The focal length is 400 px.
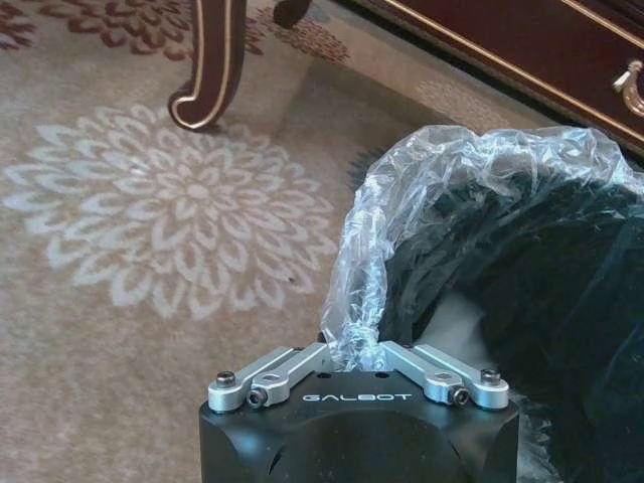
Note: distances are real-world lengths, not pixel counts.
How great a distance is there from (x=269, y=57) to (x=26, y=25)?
1.669 ft

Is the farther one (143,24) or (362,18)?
(362,18)

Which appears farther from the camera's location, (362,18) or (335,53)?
(362,18)

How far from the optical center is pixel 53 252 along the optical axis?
1.475 feet

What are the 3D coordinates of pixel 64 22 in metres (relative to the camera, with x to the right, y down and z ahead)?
(-0.499, -0.435, 0.758)

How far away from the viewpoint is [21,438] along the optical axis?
1.094 ft

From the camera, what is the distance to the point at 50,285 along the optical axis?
1.390ft

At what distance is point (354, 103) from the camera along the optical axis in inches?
41.20

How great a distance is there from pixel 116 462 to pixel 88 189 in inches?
13.68

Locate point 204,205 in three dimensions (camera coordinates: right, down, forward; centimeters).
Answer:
(-17.7, -6.2, 58.9)

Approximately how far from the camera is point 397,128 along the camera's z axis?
3.441 feet

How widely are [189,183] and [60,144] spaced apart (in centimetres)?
18.1

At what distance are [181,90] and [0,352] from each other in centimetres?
47.3

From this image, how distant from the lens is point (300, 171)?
2.439 feet

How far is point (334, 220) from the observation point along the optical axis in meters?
0.69

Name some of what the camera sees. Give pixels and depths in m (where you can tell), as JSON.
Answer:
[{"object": "bin", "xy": [473, 201]}, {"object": "curved table leg", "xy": [206, 71], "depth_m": 0.623}]

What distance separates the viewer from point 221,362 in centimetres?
44.3

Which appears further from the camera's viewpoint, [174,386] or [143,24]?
[143,24]
